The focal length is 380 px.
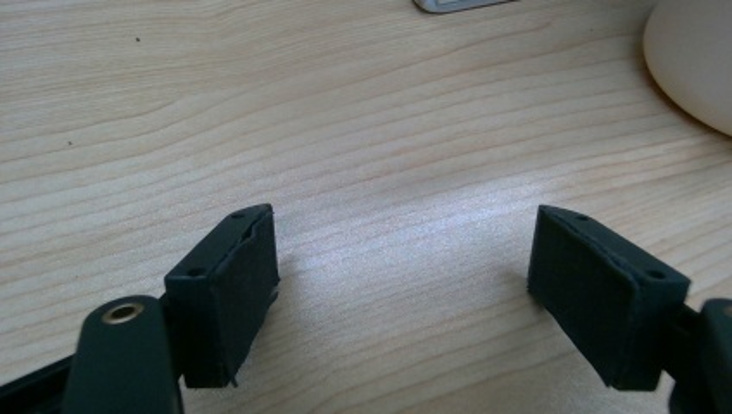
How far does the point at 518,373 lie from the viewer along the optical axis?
93mm

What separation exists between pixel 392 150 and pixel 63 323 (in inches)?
4.20

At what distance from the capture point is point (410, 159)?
0.412 ft

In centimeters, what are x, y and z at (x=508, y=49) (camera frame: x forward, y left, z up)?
(15.3, -5.8, 6.5)

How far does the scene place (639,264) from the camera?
65 millimetres

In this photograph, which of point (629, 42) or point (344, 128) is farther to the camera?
point (629, 42)

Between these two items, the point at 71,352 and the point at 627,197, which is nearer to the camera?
the point at 71,352

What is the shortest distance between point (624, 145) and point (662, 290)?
0.281 ft

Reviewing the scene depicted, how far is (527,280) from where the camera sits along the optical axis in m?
0.104

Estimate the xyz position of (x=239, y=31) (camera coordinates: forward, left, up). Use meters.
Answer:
(0.158, 0.054, 0.074)

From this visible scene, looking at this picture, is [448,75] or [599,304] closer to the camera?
[599,304]

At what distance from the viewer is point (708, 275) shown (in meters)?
0.106

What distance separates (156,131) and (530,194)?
0.129 metres

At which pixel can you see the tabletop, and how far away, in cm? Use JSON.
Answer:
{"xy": [415, 225], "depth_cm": 11.4}

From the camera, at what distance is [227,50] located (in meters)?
0.152

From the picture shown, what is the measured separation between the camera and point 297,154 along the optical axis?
12.7 cm

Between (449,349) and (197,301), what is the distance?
64mm

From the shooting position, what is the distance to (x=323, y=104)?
138 mm
